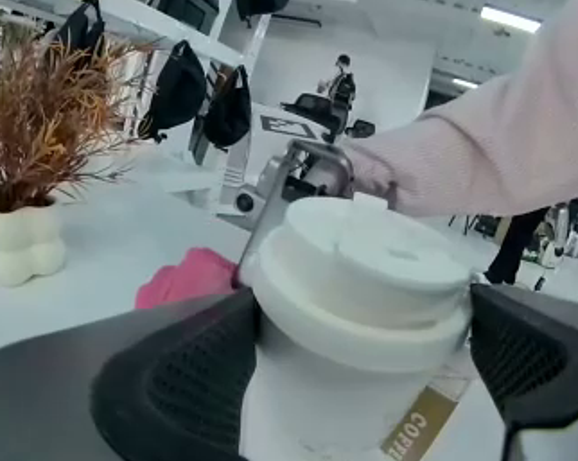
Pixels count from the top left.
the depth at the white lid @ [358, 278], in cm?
About 8.9 centimeters from the camera.
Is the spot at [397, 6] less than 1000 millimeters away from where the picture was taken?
no
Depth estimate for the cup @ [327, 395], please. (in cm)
Its depth is about 8.5 centimeters.
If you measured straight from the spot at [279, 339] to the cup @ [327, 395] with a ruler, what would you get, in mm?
The distance is about 24 millimeters.
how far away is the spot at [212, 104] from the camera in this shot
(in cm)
It's roughly 83.0 centimeters from the lens.
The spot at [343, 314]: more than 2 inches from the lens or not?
yes
